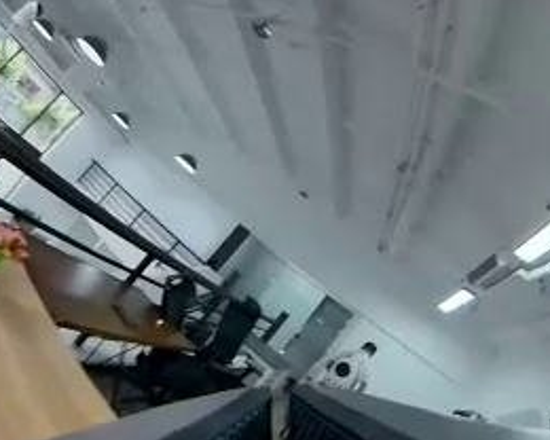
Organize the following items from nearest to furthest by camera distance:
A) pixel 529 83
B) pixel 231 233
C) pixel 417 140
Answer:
pixel 529 83
pixel 417 140
pixel 231 233

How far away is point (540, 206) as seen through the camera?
2.516 metres

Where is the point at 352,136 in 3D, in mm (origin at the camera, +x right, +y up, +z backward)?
(999, 1089, -4005)

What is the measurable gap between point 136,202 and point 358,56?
520.2cm

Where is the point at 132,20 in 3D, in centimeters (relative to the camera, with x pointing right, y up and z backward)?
(-240.5, 337.0, -462.7)

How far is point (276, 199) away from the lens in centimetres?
656.6

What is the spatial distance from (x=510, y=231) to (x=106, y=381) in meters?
4.041

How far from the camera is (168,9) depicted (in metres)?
3.989

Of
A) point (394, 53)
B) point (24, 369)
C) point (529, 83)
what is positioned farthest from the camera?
point (394, 53)

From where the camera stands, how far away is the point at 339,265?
649.3 centimetres

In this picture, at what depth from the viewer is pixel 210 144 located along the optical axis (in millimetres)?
6507

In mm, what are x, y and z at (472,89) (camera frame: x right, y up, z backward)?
(1538, 1024, -2156)

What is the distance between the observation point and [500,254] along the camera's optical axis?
8.443 ft

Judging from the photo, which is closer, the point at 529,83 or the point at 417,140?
the point at 529,83

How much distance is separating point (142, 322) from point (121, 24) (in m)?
5.585

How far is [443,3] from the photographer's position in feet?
5.739

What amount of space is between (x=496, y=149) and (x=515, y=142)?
20.7 centimetres

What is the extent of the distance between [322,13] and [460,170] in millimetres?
2077

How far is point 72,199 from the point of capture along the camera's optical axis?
54.87 inches

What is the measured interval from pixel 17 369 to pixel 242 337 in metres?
2.465

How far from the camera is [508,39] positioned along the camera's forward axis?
1.718 metres

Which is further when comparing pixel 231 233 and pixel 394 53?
pixel 231 233

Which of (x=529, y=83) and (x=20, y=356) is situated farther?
(x=529, y=83)
